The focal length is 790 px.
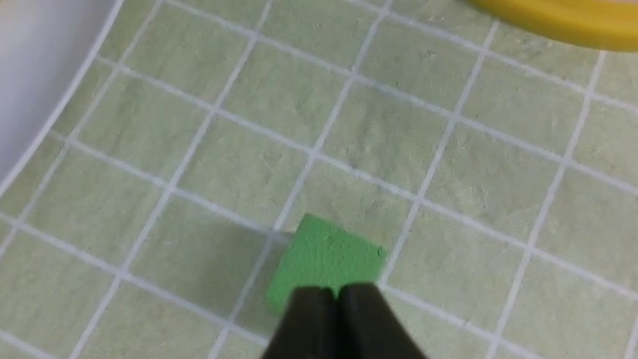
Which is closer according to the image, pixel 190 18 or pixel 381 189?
pixel 381 189

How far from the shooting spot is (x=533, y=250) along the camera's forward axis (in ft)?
1.09

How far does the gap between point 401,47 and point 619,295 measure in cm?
14.1

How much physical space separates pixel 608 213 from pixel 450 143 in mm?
71

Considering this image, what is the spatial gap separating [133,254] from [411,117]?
13.4cm

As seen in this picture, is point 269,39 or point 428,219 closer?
point 428,219

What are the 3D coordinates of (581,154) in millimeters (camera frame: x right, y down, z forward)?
(114, -11, 345)

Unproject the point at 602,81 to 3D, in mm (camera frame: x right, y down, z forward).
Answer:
(128, -45, 359)

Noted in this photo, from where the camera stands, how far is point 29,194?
33.7cm

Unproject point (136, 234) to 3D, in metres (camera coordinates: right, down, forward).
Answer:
(-0.077, 0.023, 0.331)

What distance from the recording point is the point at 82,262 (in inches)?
12.87

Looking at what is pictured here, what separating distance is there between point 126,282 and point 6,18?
0.451 feet

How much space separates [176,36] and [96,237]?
101 mm

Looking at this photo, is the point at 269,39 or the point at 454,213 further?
the point at 269,39

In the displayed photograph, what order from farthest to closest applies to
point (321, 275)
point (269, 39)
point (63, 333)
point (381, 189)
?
1. point (269, 39)
2. point (381, 189)
3. point (63, 333)
4. point (321, 275)

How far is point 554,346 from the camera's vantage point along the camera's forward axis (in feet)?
1.04

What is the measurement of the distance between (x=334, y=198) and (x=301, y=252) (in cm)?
5.1

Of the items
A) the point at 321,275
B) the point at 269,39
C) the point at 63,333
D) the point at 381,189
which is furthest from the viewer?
the point at 269,39

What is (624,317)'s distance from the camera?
1.059ft

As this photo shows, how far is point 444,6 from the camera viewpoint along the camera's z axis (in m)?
0.37

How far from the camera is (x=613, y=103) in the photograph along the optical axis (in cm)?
35.4

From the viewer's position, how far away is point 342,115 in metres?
0.35

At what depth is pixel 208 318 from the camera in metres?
0.32
